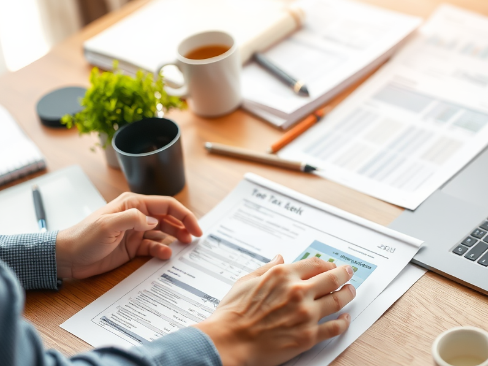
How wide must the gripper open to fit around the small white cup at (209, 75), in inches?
The small white cup at (209, 75): about 3.5 inches.
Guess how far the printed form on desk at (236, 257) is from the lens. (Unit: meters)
Maybe 0.872 meters.
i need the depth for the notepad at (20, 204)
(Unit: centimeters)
Roughly 97.8 centimeters from the viewpoint.
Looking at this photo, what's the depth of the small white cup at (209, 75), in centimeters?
Somewhere near 101.5 centimeters.
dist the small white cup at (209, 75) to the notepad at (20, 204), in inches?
Close to 9.4 inches.
